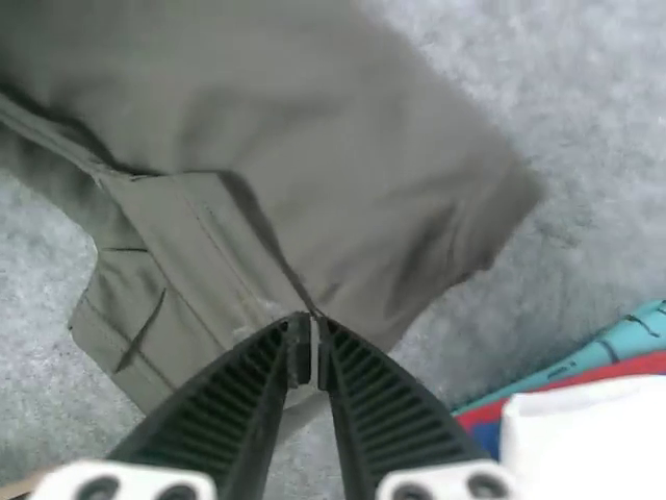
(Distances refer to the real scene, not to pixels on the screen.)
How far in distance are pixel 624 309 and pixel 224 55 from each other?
24.9 cm

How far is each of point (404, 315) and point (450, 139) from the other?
3.60 inches

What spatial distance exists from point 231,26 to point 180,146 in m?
0.057

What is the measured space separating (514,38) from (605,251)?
123 millimetres

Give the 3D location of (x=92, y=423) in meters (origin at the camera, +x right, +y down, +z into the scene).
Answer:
(-0.120, 0.082, 0.225)

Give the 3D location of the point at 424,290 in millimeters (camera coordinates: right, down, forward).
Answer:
(42, 20, 242)

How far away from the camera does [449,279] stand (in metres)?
0.244

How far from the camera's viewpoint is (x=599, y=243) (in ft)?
0.840

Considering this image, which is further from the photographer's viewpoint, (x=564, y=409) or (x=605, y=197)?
(x=605, y=197)

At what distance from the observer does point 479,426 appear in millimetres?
231

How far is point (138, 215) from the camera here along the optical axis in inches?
8.17

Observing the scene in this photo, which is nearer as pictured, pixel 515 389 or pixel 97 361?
pixel 97 361

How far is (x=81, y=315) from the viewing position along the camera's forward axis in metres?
0.216

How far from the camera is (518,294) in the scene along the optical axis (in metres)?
0.253

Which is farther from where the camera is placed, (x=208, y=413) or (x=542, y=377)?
(x=542, y=377)

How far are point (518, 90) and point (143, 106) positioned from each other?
178 millimetres

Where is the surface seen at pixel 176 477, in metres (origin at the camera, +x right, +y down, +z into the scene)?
(-0.026, 0.035, 0.072)

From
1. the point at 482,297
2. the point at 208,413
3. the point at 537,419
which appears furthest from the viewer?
the point at 482,297

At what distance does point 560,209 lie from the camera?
249mm

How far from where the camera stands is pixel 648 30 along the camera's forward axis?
242mm

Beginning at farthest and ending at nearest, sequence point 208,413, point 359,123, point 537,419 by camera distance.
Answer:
point 359,123, point 537,419, point 208,413

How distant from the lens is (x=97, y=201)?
0.209m

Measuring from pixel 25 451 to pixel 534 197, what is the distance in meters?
0.280
